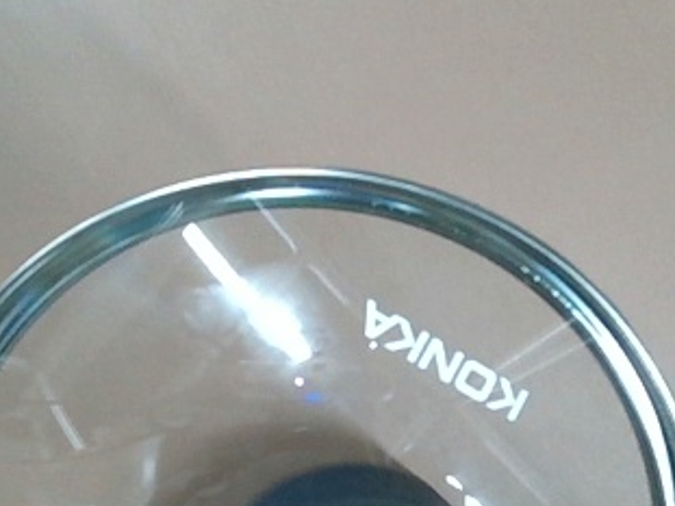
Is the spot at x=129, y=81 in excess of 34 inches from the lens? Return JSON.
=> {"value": false}
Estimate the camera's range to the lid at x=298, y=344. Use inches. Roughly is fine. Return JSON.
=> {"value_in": 8}
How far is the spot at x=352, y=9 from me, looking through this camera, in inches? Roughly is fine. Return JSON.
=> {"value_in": 18}
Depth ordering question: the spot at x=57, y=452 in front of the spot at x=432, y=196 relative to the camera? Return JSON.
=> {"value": false}
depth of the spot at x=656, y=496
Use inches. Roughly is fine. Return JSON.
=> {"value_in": 7}
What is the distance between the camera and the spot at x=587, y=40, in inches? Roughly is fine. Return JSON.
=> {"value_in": 18}
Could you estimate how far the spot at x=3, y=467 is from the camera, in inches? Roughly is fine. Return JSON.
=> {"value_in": 8}
